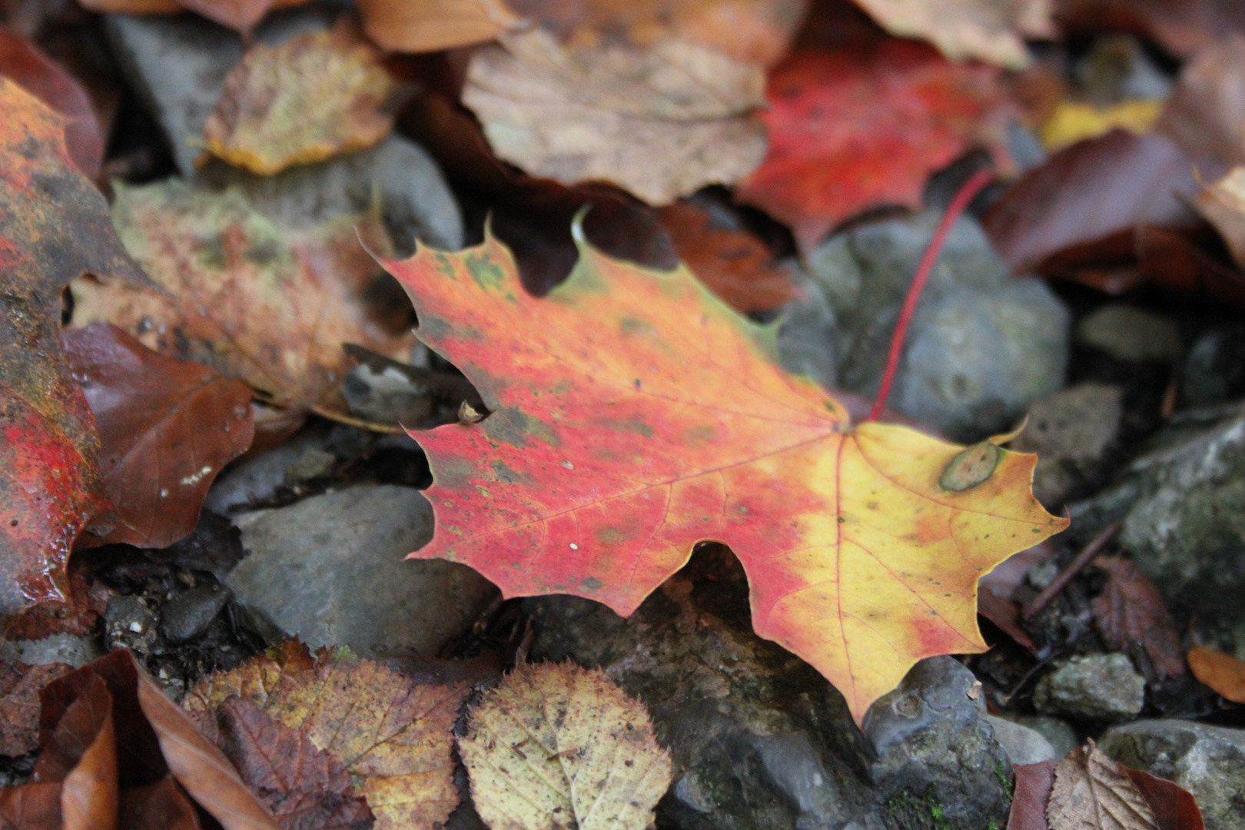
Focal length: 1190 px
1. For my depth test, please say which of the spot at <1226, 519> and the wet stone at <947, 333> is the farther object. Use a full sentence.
Of the pair the spot at <1226, 519> and the wet stone at <947, 333>, the one farther out is the wet stone at <947, 333>.
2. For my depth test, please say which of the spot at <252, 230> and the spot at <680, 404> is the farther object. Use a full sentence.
Of the pair the spot at <252, 230> and the spot at <680, 404>, the one farther out is the spot at <252, 230>.
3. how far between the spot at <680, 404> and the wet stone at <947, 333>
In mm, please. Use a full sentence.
The spot at <680, 404> and the wet stone at <947, 333> are 71 millimetres apart.
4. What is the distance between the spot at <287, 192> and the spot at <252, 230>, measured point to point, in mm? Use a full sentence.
A straight line from the spot at <287, 192> to the spot at <252, 230> would be 12 millimetres long.
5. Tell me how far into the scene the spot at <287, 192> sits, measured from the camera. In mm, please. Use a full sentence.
Seen from the camera, the spot at <287, 192> lies at a depth of 198 millimetres.
